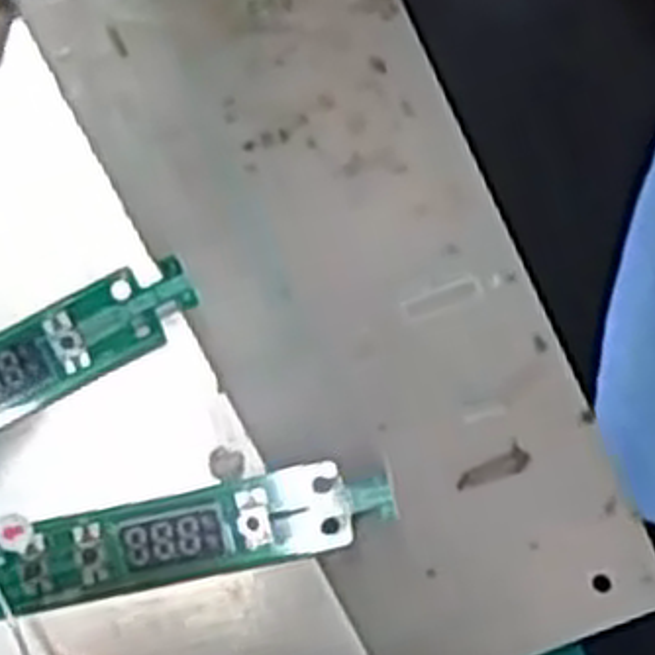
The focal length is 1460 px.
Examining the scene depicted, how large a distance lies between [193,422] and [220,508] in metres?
0.018

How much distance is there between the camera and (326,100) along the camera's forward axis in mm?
268

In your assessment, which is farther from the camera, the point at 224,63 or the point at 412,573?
the point at 224,63

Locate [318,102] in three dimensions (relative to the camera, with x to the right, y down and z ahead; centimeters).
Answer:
(-0.2, -4.0, 26.7)

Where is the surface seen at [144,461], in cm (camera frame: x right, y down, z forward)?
(-3.0, 2.2, 23.8)

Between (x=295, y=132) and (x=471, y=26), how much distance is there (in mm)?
262

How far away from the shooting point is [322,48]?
10.68 inches

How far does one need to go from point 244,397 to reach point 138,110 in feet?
0.186

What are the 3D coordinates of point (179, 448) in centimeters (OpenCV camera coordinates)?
(-2.4, 2.0, 23.9)

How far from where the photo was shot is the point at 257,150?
0.867 feet

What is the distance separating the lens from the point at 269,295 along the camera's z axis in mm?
255

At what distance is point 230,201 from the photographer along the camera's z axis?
26.0cm

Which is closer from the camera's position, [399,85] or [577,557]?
[577,557]

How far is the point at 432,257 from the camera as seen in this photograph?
259mm

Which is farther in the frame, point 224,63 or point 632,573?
point 224,63

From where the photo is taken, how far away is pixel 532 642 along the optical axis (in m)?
0.239

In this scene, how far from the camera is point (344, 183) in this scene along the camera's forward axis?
263 mm

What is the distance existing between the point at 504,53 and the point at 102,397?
11.83 inches

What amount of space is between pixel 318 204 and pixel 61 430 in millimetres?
61

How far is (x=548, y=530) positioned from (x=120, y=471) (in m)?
0.071

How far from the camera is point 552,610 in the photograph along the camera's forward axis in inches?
9.48
